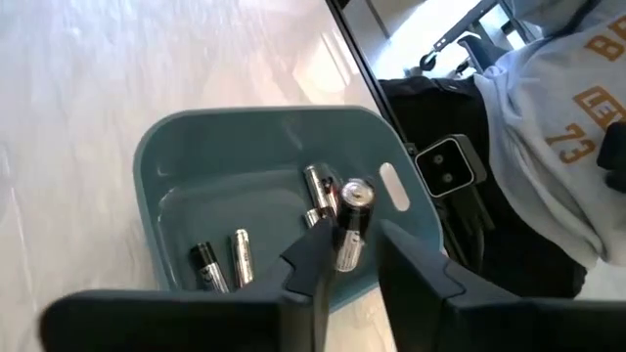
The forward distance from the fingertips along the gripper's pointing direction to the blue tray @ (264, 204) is 8 cm.
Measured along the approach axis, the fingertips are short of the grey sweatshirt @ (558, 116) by 24 cm.
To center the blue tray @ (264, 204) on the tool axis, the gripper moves 4 cm to the left and 3 cm down.
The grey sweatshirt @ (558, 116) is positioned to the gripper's right.
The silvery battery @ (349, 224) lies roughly 2 cm from the fingertips.
